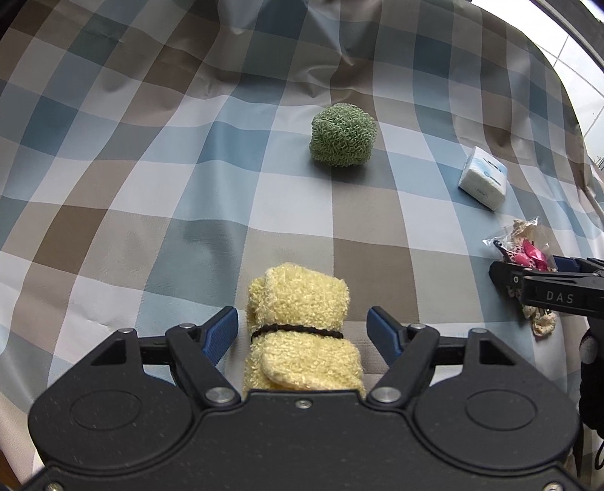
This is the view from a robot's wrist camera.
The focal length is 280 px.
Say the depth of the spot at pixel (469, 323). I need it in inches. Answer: The camera is 7.2 in from the spot at pixel (469, 323).
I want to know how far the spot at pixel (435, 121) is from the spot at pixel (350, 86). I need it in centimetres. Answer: approx 13.3 cm
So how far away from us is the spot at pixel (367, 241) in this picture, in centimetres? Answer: Close to 21.2 cm.
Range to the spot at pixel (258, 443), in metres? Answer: Maybe 0.045 m.
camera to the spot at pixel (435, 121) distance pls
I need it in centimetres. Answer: Somewhere near 34.6 cm.
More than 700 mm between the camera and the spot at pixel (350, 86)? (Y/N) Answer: N
